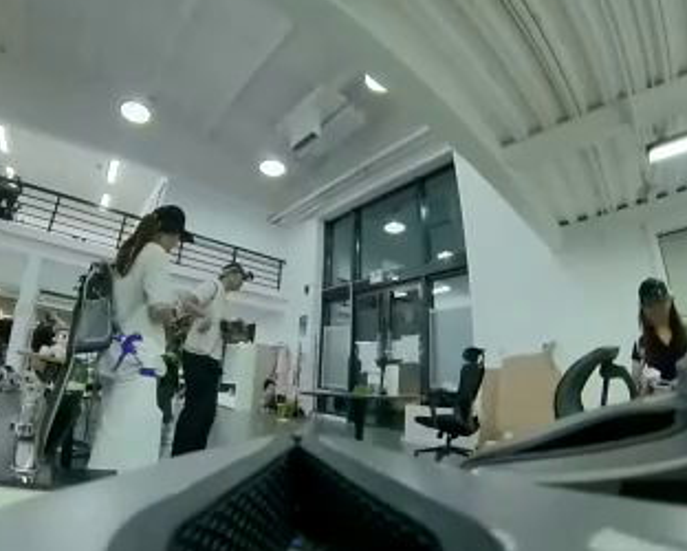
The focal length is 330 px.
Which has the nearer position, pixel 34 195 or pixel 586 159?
pixel 586 159

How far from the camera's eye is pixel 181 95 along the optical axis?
5.20m

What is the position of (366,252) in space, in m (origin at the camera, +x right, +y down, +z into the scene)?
(0.468, -0.466, 6.685)

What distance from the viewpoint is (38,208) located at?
4508 mm

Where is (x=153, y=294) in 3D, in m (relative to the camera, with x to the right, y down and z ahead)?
(-0.772, 0.075, 1.215)

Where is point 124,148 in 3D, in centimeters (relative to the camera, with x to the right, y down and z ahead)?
(-432.9, -259.8, 557.5)

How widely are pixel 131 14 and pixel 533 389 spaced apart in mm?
7449

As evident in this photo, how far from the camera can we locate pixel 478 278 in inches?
177.27

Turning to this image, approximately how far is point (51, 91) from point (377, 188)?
6564 millimetres

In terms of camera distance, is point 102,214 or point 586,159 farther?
point 102,214

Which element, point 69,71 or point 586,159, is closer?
point 586,159

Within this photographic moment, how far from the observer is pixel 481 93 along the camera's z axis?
201.3 cm

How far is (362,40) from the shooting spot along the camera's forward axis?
1433mm

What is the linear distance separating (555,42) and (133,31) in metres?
5.55

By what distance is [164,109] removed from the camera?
541.5 cm

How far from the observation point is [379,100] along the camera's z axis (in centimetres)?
551.1

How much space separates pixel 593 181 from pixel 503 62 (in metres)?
1.89

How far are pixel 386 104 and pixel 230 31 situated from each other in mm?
2897

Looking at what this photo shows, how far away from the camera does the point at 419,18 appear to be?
152.8 cm

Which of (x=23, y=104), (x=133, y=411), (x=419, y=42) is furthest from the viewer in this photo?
(x=23, y=104)

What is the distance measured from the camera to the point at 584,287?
355.3 centimetres

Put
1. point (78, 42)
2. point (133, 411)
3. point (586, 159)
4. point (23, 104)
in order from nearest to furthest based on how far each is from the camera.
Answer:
point (133, 411)
point (586, 159)
point (78, 42)
point (23, 104)

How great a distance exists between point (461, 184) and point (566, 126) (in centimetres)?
285.9
